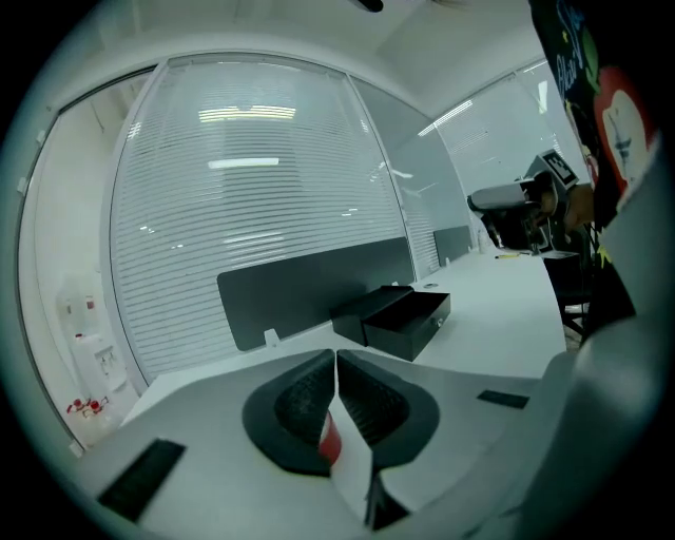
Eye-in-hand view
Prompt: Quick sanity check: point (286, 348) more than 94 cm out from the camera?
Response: no

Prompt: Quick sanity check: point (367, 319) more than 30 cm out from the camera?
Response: yes

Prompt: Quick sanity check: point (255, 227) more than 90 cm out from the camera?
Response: no

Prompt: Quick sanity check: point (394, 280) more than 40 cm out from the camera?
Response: yes

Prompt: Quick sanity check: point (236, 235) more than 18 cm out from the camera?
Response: yes

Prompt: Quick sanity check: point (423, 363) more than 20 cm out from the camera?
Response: yes

